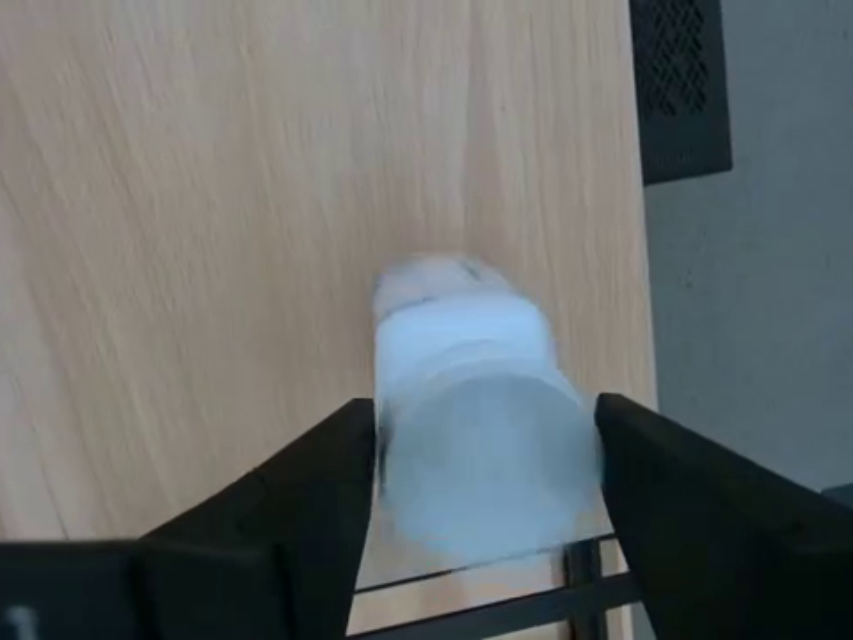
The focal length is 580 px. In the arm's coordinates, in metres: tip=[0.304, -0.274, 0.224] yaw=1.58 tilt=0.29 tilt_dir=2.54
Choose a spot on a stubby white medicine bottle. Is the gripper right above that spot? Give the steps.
Stubby white medicine bottle: pixel (466, 418)
Spot straight below the gripper: (483, 422)
Offset right in the picture ≈ -0.008 m
Offset up in the picture ≈ 0.006 m
Picture right, in the arm's axes = (cos(yaw), sin(yaw)) = (cos(1.58), sin(1.58)) = (-0.009, 1.000)
Picture up, in the arm's axes = (-sin(yaw), cos(yaw)) = (-1.000, -0.009)
Move = offset right × picture right + offset up × picture up = -0.008 × (-0.009, 1.000) + 0.006 × (-1.000, -0.009) = (-0.006, -0.008) m
New position = tip + move = (0.304, -0.274) + (-0.006, -0.008) = (0.298, -0.282) m
Length of the move = √((-0.006)² + (-0.008)²) = 0.010 m
Lined up (within 0.02 m)? 0.010 < 0.02, so yes
